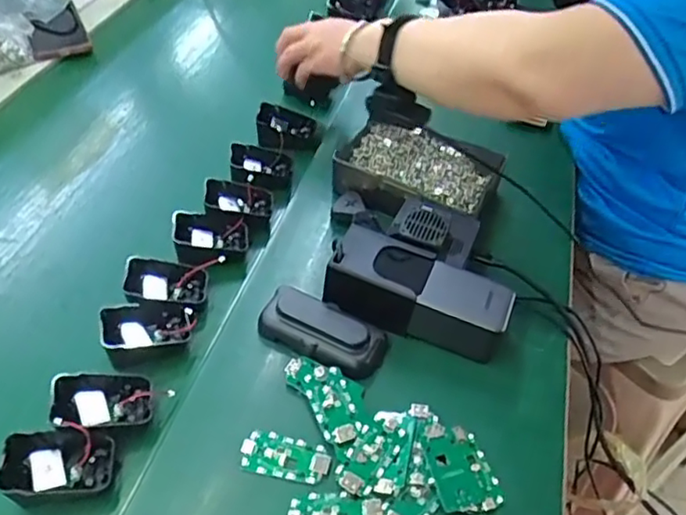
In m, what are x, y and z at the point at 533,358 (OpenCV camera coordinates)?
(0.165, 0.088, 0.523)

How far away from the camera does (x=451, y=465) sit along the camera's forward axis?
0.448 meters

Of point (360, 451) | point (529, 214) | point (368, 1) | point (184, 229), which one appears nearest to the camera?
point (360, 451)

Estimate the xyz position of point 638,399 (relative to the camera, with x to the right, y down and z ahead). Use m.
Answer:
(0.412, 0.198, 0.831)

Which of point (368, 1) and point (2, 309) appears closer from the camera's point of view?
point (2, 309)

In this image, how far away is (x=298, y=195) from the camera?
2.144 feet

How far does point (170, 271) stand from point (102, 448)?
169mm

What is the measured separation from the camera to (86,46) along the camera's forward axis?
876mm

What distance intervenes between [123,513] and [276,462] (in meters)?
0.107

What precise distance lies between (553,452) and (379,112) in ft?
1.228

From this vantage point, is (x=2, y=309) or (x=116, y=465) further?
(x=2, y=309)

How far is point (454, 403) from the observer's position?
0.490 meters

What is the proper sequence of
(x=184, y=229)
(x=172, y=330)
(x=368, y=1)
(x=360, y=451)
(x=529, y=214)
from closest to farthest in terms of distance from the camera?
(x=360, y=451) → (x=172, y=330) → (x=184, y=229) → (x=529, y=214) → (x=368, y=1)

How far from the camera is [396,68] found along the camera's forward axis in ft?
1.958

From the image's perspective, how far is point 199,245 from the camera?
0.586 metres

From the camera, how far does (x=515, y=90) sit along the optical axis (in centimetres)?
53.0

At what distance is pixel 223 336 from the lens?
0.526 metres

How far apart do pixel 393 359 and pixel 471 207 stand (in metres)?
0.191

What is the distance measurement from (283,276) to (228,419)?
15.5 centimetres

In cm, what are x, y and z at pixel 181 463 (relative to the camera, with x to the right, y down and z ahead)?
(-11.7, 14.9, 44.5)

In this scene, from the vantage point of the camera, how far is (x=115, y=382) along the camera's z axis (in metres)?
0.476

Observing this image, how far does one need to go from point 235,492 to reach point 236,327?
146mm

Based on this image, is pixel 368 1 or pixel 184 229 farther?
pixel 368 1
